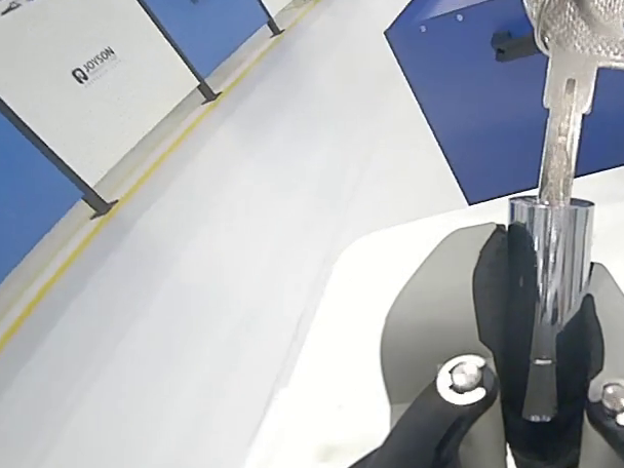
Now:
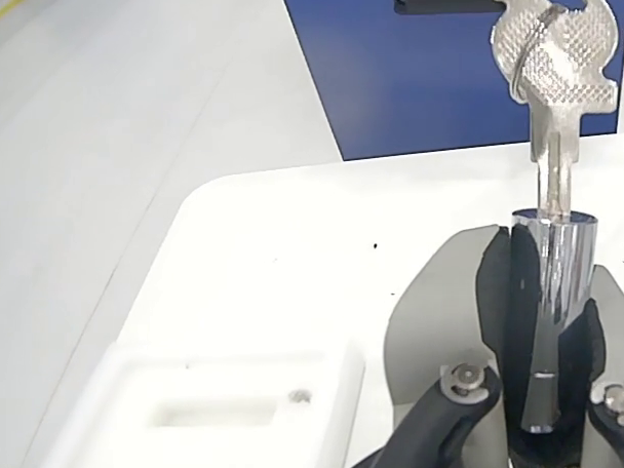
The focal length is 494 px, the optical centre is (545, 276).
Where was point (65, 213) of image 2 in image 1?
[260, 277]
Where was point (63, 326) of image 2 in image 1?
[262, 372]
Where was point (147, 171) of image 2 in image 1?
[320, 235]
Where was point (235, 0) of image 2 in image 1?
[378, 76]
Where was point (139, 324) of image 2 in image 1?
[305, 370]
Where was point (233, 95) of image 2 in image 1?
[383, 159]
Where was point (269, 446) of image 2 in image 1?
out of view
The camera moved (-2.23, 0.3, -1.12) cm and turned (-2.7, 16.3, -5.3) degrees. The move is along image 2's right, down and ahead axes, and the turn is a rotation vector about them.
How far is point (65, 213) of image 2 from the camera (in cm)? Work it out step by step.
Match in image 1: (260, 277)
Lens distortion: too large to triangulate
Depth by eye ≈ 146.0 cm
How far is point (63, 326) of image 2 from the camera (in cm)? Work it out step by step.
Match in image 1: (262, 372)
Lens distortion: too large to triangulate
Depth by eye ≈ 118.2 cm
